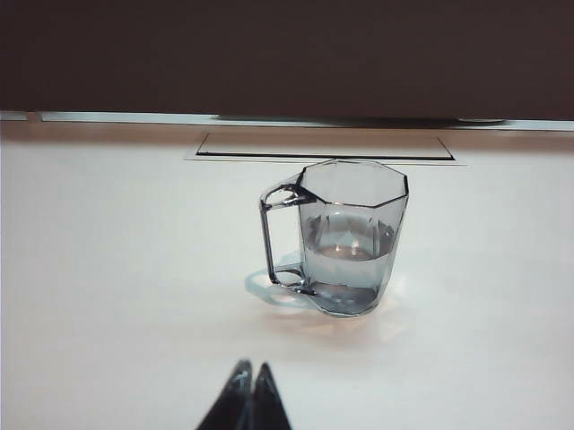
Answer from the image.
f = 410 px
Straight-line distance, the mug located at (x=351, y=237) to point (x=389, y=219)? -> ~0.03 meters
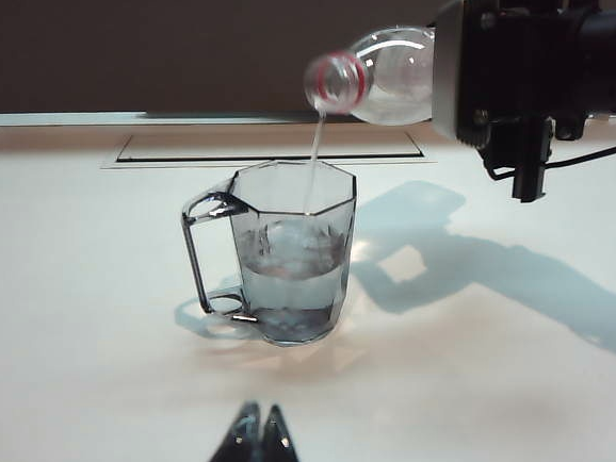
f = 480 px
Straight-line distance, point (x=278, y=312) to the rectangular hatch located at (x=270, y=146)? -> ~0.36 meters
